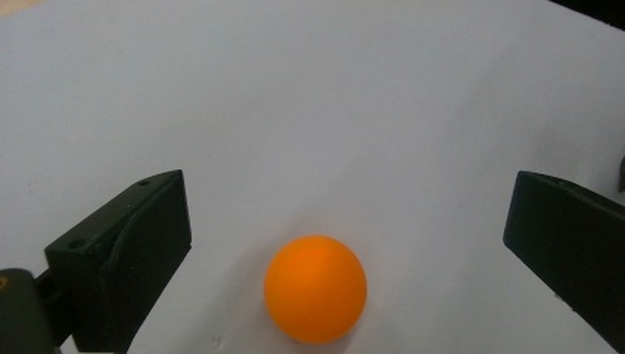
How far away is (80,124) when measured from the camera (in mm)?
175

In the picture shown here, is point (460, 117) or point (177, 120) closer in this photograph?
point (177, 120)

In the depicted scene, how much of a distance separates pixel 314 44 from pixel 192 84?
9.2cm

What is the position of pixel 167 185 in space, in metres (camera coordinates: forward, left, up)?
(0.083, 0.037, -0.002)

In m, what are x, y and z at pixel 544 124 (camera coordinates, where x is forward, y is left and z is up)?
(0.215, -0.159, 0.035)

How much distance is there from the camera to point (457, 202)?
0.176 meters

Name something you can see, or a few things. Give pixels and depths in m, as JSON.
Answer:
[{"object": "ball", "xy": [316, 288], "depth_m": 0.110}]

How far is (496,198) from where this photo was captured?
0.180 metres

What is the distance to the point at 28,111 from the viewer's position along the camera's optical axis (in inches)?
6.93

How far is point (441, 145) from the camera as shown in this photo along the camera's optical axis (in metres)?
0.196

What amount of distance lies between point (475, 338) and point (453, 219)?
5.7 centimetres

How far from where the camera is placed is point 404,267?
0.501 ft

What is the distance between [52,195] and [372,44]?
0.219 meters

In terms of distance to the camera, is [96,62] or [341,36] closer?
[96,62]

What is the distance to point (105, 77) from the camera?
19.5 cm

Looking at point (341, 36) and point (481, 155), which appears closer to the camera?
point (481, 155)

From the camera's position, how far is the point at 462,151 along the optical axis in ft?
0.641

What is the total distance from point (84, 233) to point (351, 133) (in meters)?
0.153
